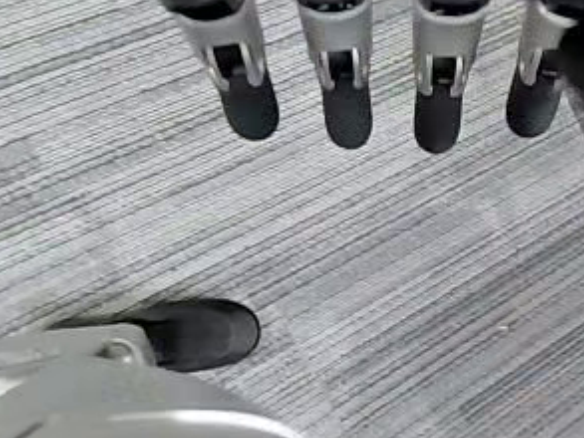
What distance is there between the surface at (196, 219) and the surface at (226, 52)? I need it in millimetres.
492 mm

From where this photo was taken, how far away is the surface at (278, 373)? I need it in millimetres.
618 mm

Find the depth of the surface at (196, 219). I need it in millimetres.
625 mm

Estimate depth: the surface at (0, 154). I need it in millimetres.
606 mm

What's the camera depth reading for the surface at (18, 433)? I need it in millimetres.
189 mm

Next, the distance between the surface at (278, 373) and the surface at (351, 76). I need it in millimetres.
493 mm

What's the range from the camera to the surface at (226, 52)? I need it in millimetres.
140 mm

